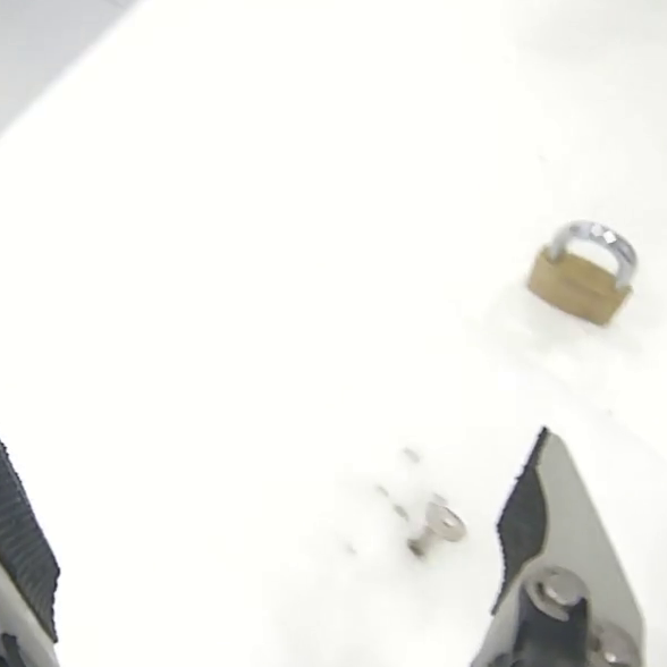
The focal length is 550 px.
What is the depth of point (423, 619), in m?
0.256
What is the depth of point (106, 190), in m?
0.374
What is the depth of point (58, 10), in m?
1.333
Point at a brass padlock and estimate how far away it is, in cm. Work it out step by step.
Position in the image: (566, 281)
Opposite edges: (543, 249), (629, 289)
Span in pixels = √((629 - 543)² + (289 - 249)²) = 95 px
Physical span ≈ 4.1 cm
Distance from the camera = focal length × physical span / span in pixels = 550 × 4.1 / 95 = 23.7 cm
